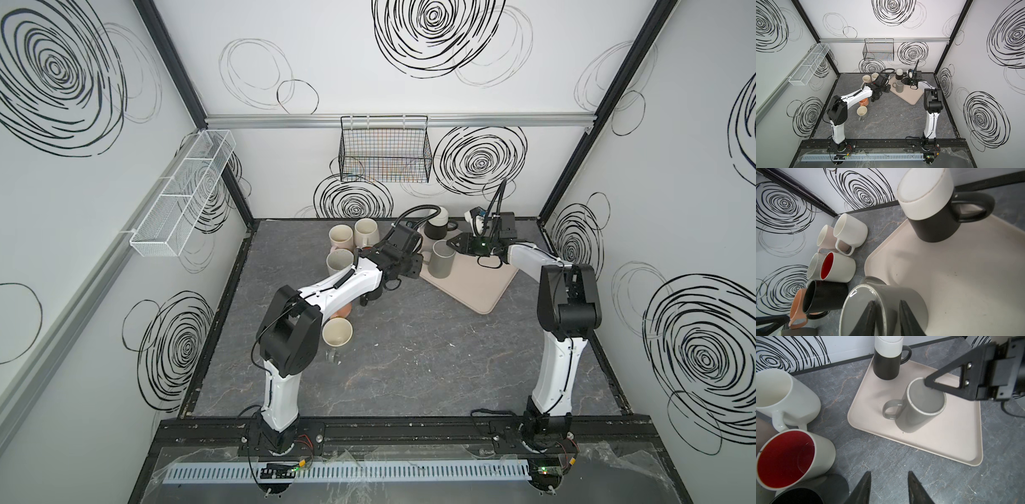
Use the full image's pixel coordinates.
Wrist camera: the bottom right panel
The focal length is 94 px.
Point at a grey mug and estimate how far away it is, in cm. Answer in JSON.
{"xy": [914, 414], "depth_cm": 17.2}
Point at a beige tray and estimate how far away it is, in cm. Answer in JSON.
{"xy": [945, 440], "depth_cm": 26.9}
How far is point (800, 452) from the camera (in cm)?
21.0
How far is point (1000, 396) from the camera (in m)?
0.118
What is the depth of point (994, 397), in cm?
12.3
